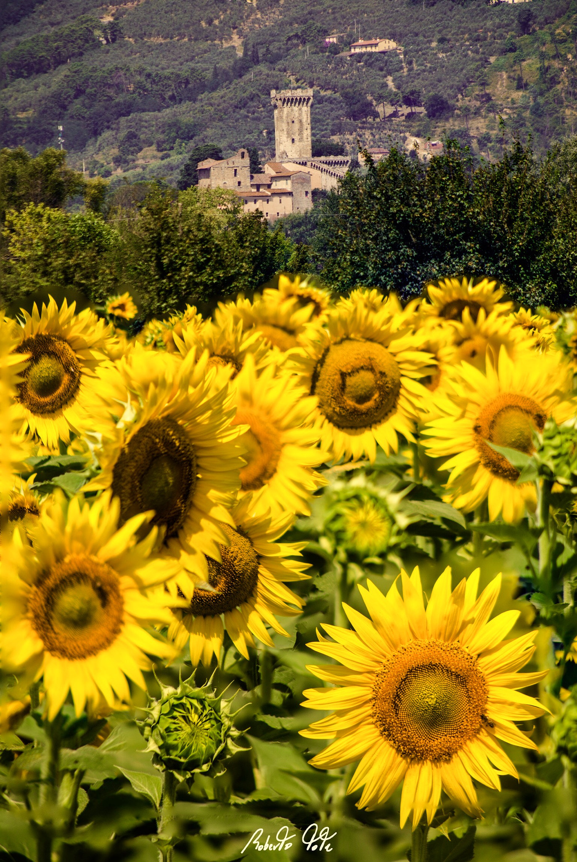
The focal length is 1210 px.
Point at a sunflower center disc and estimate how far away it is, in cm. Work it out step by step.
Pixel: (429, 699)
Edges: (411, 758), (446, 642)
Size in pixels = √((446 − 411)² + (758 − 642)²) = 121 px
Actual size ≈ 10.6 cm
Distance from the camera = focal length × actual size / size in pixels = 1210 × 10.6 / 121 = 106.0 cm
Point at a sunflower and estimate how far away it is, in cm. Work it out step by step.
Pixel: (424, 695)
Edges: (370, 810), (476, 571)
Size in pixels = √((476 − 370)² + (810 − 571)²) = 261 px
Actual size ≈ 22.9 cm
Distance from the camera = focal length × actual size / size in pixels = 1210 × 22.9 / 261 = 106.2 cm
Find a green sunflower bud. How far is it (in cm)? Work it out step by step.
Pixel: (189, 730)
Edges: (160, 683), (221, 771)
Size in pixels = √((221 − 160)² + (771 − 683)²) = 107 px
Actual size ≈ 9.5 cm
Distance from the camera = focal length × actual size / size in pixels = 1210 × 9.5 / 107 = 107.4 cm
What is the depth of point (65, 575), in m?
1.04
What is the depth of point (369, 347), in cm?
121.2
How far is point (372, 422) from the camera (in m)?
1.21
